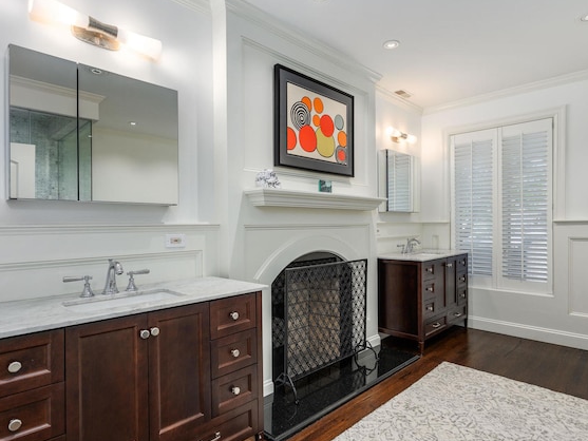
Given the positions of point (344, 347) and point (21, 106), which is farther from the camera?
point (344, 347)

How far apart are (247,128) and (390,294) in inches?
87.6

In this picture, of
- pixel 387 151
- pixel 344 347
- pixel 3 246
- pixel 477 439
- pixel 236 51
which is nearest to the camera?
pixel 3 246

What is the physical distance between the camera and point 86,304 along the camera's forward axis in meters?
1.75

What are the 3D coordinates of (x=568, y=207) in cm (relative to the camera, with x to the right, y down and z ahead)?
(282, -14, 375)

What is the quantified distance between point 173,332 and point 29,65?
1.43 meters

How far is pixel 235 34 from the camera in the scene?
8.20 ft

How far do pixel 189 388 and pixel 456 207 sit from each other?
3.89m

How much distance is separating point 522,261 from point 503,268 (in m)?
0.21

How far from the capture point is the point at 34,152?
1.75 meters

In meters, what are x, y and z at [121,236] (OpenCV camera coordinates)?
(-0.96, 0.09, 2.04)

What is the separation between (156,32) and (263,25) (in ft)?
2.58

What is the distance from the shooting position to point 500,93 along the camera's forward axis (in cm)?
415

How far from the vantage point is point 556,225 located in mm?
3798

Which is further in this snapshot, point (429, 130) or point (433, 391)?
point (429, 130)

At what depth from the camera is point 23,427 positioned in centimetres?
127

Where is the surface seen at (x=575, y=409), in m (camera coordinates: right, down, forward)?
(1.89, 1.27, 2.43)

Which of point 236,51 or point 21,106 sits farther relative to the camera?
point 236,51

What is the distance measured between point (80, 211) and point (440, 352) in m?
3.29

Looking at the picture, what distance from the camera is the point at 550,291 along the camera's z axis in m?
3.84

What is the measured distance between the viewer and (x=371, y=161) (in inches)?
146

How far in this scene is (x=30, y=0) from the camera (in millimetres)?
1773

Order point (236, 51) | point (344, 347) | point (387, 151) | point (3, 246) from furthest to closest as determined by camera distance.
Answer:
point (387, 151)
point (344, 347)
point (236, 51)
point (3, 246)
